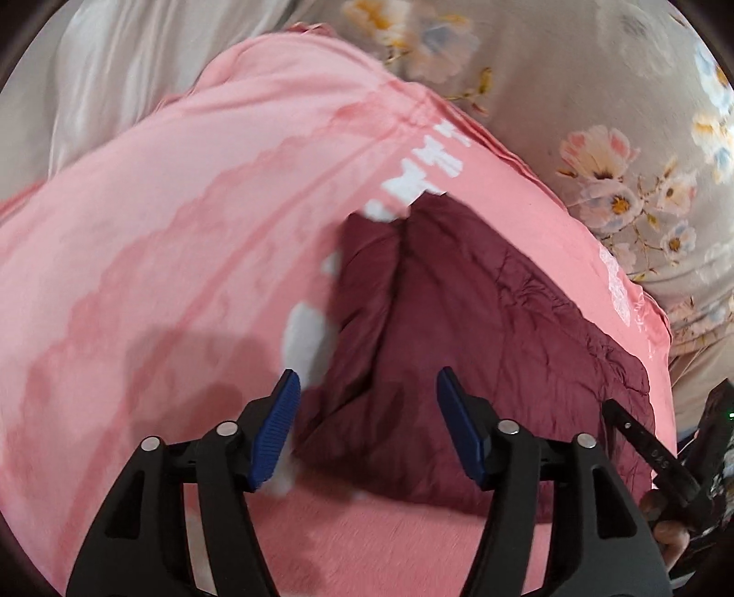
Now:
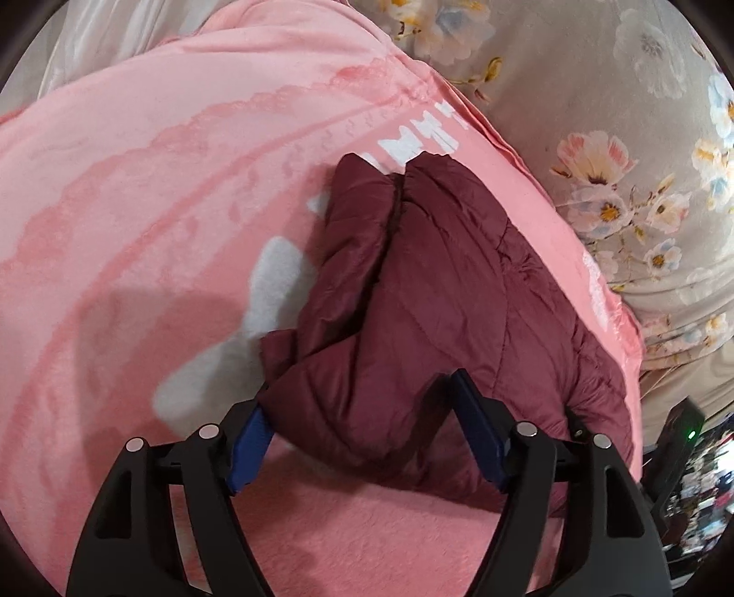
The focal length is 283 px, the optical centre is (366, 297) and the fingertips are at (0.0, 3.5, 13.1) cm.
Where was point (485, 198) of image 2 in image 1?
[483, 233]
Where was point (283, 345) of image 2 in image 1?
[314, 401]
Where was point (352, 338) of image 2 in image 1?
[366, 396]
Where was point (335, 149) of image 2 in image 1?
[343, 201]
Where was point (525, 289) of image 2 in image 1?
[525, 314]
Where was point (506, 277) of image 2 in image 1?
[505, 310]
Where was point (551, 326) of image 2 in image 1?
[557, 341]
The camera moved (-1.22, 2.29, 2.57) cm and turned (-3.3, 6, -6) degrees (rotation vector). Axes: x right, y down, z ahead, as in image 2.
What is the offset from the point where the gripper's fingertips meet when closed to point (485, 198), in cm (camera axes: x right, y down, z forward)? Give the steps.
In image 1: (483, 233)
Lens distortion: too large to triangulate
Estimated depth ~ 21.6 cm
Right of the camera ~ 10.2 cm
Down from the camera ~ -8.5 cm
Offset = (right, down, depth) - fingertips = (10.2, -8.5, 21.6) - (0.0, 3.5, 13.1) = (10.2, -12.0, 8.5) cm
If I closed now, would that point be between the fingertips? no
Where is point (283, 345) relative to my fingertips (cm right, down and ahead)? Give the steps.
In image 1: (314, 401)
Lens distortion: too large to triangulate
Estimated depth ~ 11.7 cm
Right of the camera ~ -3.6 cm
Down from the camera ~ 2.1 cm
Offset = (right, down, depth) - fingertips = (-3.6, 2.1, 11.7) - (0.0, 3.5, 13.1) = (-3.6, -1.4, -1.4) cm
If I closed now, would that point be between the fingertips? maybe
